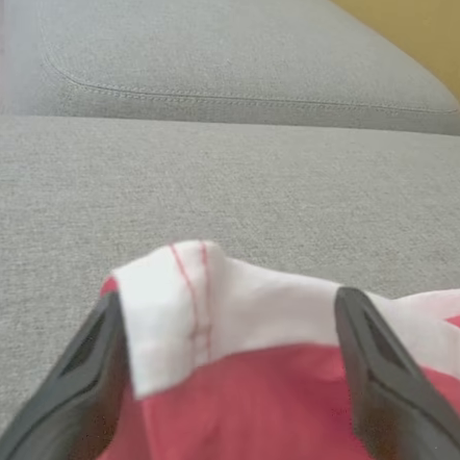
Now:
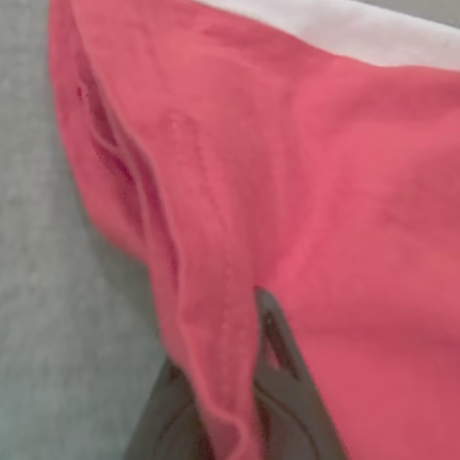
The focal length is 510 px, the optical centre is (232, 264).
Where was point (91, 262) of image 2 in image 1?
hidden
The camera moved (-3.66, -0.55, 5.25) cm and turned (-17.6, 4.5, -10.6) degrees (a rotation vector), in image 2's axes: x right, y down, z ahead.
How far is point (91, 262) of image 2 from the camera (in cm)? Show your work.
Match in image 1: hidden, so can't triangulate
Depth by eye ~ 10.4 cm
